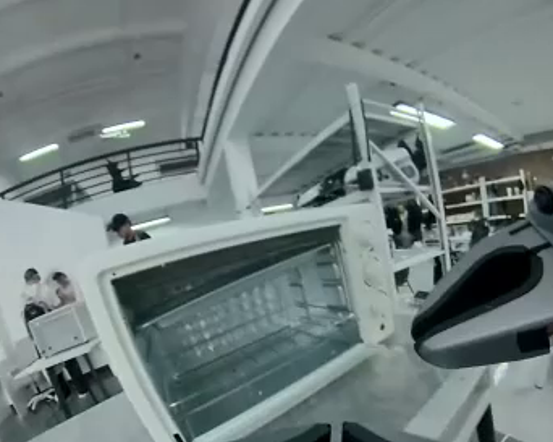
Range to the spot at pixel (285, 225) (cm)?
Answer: 32.4 centimetres.
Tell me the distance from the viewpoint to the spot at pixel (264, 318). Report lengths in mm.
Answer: 527 millimetres.
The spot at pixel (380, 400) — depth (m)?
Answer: 0.235 metres.
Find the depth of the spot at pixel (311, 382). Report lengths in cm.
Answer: 29.4 centimetres.
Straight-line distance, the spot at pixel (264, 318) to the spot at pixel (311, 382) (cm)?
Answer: 24.5 centimetres.
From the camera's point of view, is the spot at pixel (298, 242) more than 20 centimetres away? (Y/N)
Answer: Y.
